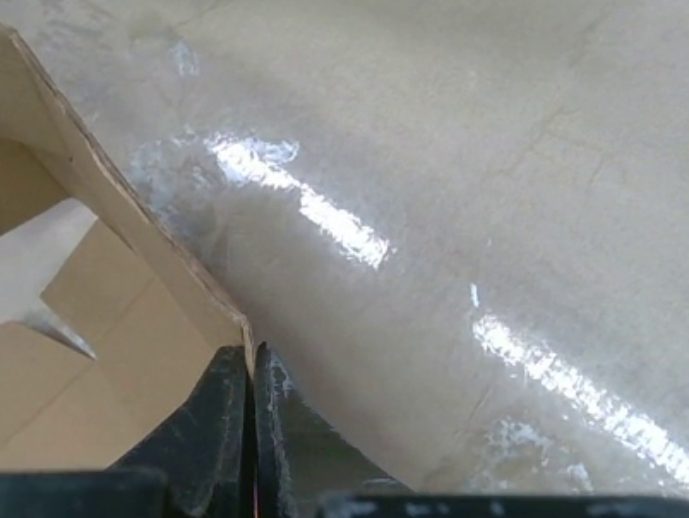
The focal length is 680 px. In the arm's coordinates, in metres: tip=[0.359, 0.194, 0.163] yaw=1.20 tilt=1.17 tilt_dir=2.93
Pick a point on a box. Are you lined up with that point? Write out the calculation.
Box: at (158, 307)
Where the gripper would land if lowered vertically: (377, 408)
Error right in the picture ≈ -0.101 m
Error up in the picture ≈ 0.050 m
Picture right, in the arm's axes = (cos(yaw), sin(yaw)) = (cos(1.20), sin(1.20)) = (0.362, 0.932)
Picture up, in the arm's axes = (-sin(yaw), cos(yaw)) = (-0.932, 0.362)
Move = error right × picture right + error up × picture up = -0.101 × (0.362, 0.932) + 0.050 × (-0.932, 0.362) = (-0.083, -0.076) m
Target = tip + move = (0.359, 0.194) + (-0.083, -0.076) = (0.276, 0.118) m
Length of the move = √((-0.083)² + (-0.076)²) = 0.113 m
Lined up (within 0.02 m)? 0.113 ≥ 0.02, so no
